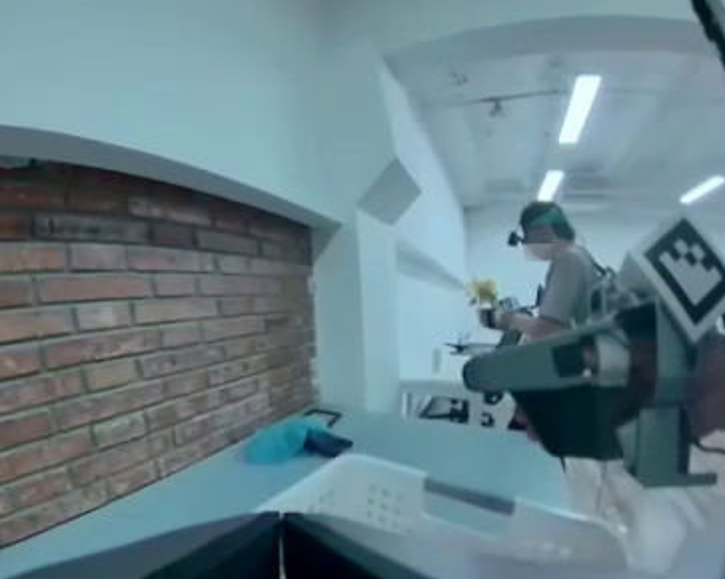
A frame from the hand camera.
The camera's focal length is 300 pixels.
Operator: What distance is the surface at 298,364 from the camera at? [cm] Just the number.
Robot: 102.4
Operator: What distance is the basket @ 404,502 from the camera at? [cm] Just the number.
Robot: 24.8
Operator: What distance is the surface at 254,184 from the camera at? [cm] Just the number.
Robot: 70.0
